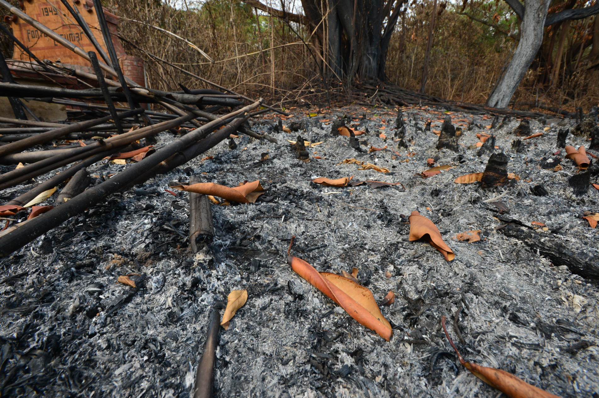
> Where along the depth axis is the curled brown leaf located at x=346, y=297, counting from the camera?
40.6 cm
